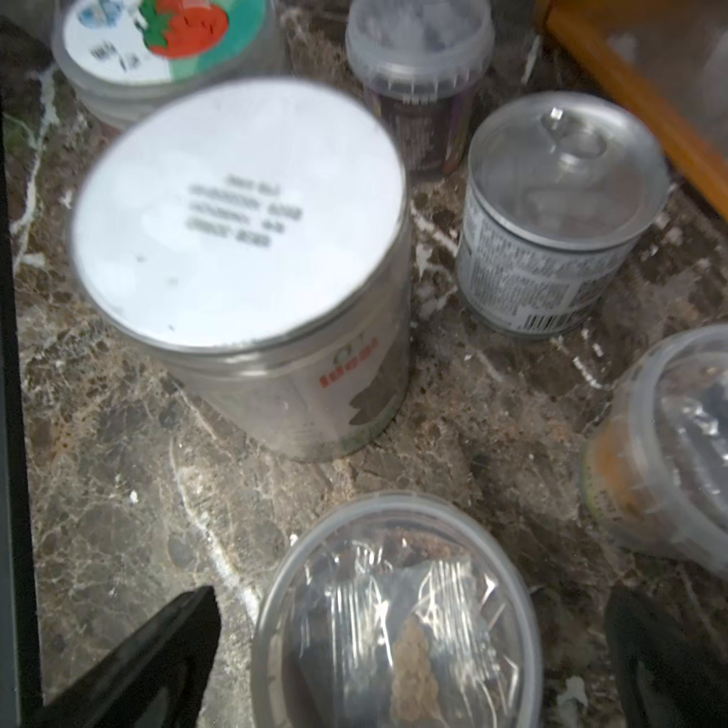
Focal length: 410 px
**Question:** The can seen at x=566, y=165: how wide? A rough figure will do.
**Answer:** 68 mm

**Question:** Range to the can seen at x=566, y=165? A rough figure will do.
**Answer:** 160 mm

